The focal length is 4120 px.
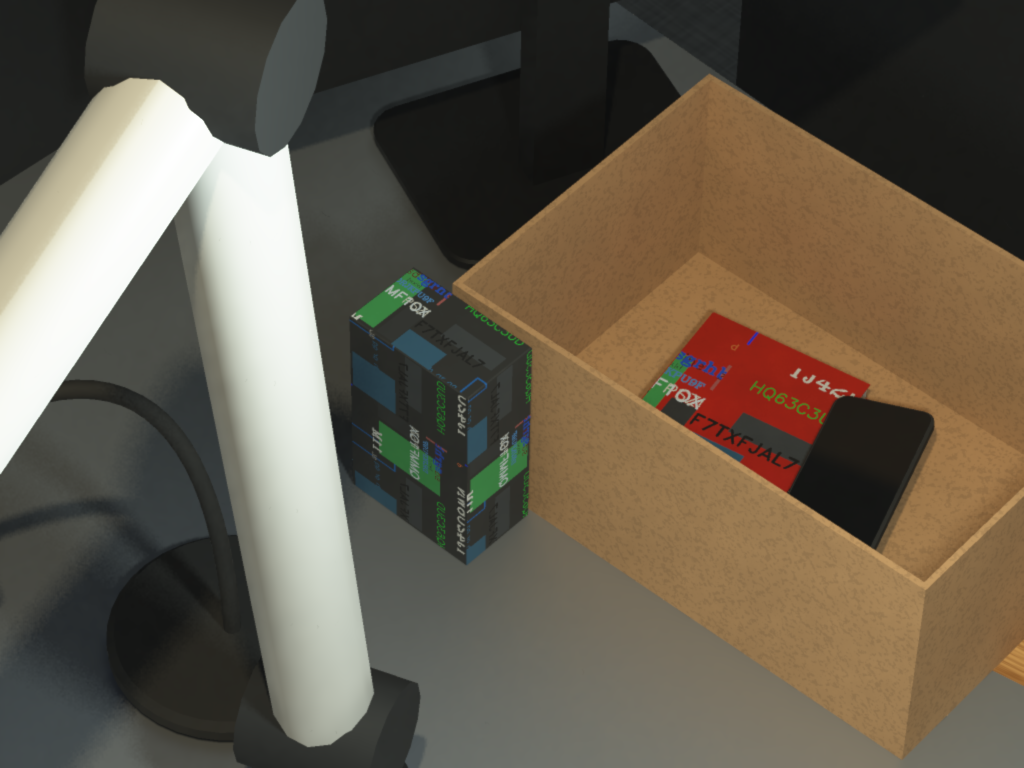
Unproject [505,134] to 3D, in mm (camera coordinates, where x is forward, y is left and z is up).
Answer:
(2958, 5, 179)

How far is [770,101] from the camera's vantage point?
3638 mm

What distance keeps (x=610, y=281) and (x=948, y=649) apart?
0.395 m

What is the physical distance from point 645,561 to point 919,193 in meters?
0.952

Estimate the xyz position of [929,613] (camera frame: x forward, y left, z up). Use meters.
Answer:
(2.502, -0.253, -0.139)

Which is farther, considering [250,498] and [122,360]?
[122,360]

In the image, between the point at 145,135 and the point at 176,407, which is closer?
the point at 145,135

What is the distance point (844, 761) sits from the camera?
8.533 feet

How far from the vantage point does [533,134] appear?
2.887 m

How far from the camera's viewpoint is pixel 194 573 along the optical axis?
8.769ft

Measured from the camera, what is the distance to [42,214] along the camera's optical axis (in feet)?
6.262

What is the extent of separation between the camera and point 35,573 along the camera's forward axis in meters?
2.694

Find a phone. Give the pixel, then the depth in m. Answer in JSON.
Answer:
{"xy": [862, 464], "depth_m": 2.722}

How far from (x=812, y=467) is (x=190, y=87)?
917 mm

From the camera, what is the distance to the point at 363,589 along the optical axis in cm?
268.9

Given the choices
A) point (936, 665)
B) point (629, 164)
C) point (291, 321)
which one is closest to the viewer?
point (291, 321)

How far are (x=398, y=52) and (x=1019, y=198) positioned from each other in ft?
2.668

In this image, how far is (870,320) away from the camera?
2.801m
